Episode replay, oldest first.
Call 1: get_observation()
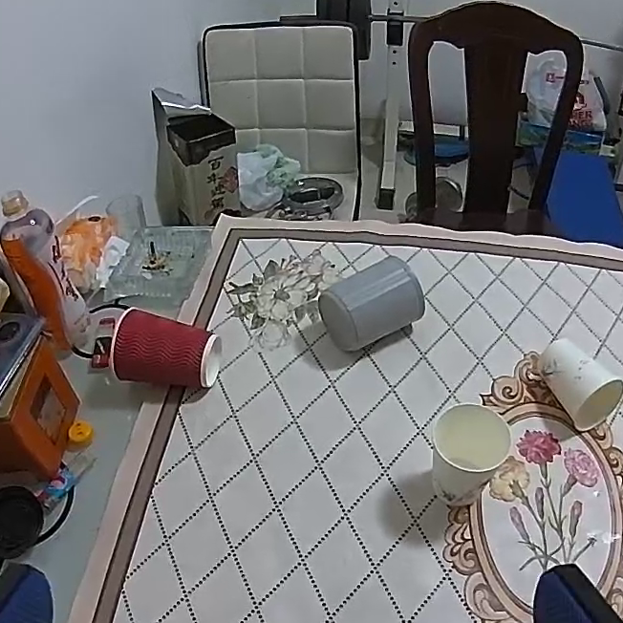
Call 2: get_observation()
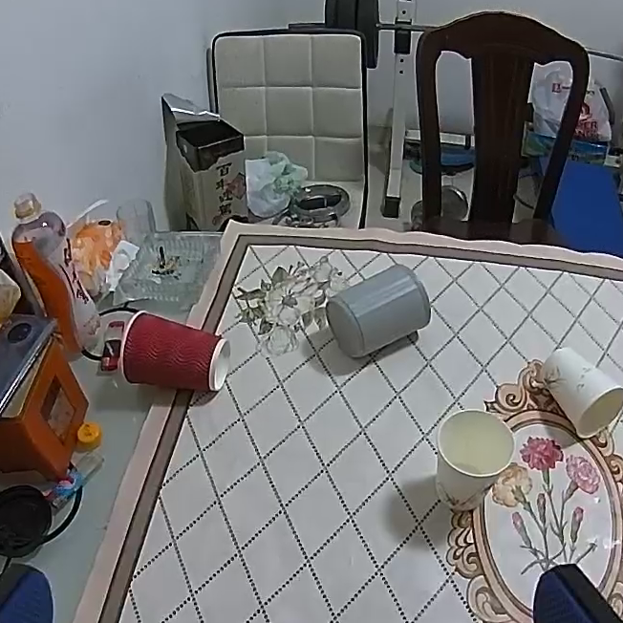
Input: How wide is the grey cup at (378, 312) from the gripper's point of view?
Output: 8.7 cm.
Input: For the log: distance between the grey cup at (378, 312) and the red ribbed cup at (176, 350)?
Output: 23.4 cm.
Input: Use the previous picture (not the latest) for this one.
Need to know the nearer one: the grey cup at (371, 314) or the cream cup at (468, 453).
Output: The cream cup.
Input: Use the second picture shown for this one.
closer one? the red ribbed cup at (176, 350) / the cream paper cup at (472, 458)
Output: The cream paper cup.
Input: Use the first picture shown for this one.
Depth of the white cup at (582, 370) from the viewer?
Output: 58.1 cm.
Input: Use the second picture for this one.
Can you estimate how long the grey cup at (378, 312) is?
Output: 12.3 cm.
